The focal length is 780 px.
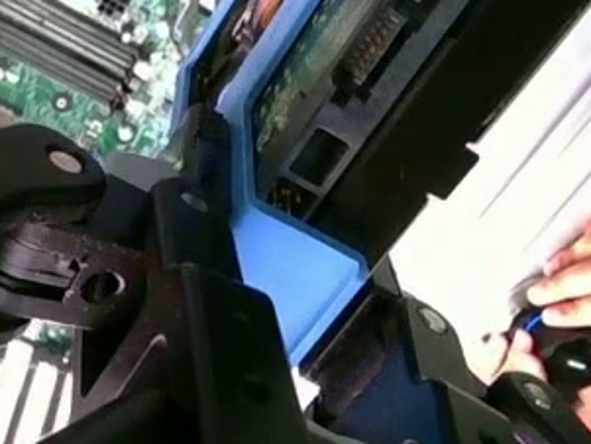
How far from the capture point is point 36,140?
0.352ft

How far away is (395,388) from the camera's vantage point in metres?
0.117

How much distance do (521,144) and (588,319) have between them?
0.114m

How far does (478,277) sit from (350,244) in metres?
0.400

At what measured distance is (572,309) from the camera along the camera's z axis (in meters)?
0.491

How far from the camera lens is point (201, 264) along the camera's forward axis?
0.107 m

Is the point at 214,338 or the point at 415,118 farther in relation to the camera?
the point at 415,118

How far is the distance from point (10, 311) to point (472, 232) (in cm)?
43.0

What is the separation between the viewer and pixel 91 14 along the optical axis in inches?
15.68

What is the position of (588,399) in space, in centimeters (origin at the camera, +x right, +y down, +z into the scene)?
(18.8, 11.5, 51.6)

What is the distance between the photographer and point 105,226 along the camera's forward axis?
0.357ft

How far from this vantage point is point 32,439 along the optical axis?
441mm

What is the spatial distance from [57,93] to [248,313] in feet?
1.182

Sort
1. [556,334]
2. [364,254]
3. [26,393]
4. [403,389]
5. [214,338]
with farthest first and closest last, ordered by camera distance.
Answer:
[556,334]
[26,393]
[364,254]
[403,389]
[214,338]

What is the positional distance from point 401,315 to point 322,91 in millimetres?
40

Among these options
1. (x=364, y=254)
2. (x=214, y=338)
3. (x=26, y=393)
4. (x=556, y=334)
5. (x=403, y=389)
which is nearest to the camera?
(x=214, y=338)

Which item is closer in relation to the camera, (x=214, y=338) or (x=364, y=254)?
(x=214, y=338)

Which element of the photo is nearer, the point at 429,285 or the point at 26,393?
the point at 26,393

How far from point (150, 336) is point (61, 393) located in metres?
0.423

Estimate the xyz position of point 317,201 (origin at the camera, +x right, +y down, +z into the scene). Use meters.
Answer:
(0.004, -0.004, 0.137)

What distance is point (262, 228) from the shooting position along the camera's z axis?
12.9 centimetres

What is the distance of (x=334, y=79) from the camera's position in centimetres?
13.2

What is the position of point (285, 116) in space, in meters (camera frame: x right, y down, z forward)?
(-0.002, -0.019, 0.144)
